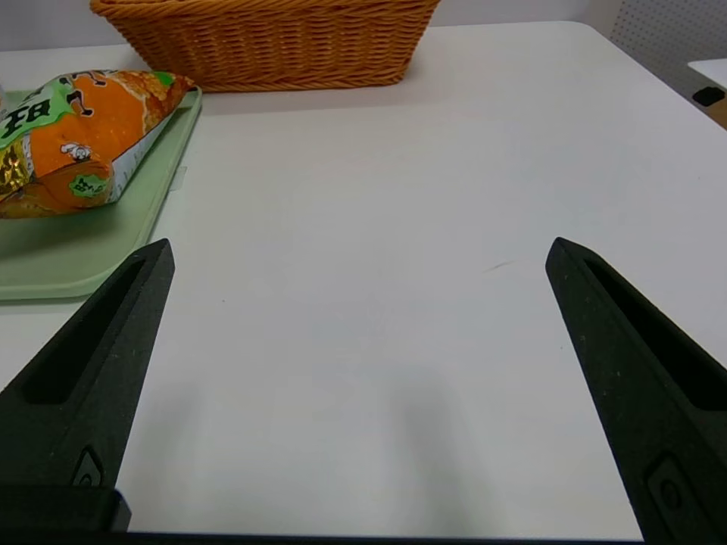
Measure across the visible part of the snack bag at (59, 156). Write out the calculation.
Real span ≈ 8.0 cm
Edges: (44, 85), (72, 212)
Span in the image = √((72 - 44)² + (212 - 85)²) = 130 px
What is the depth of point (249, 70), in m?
0.43
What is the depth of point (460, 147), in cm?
34.8
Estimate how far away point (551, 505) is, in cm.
17.0
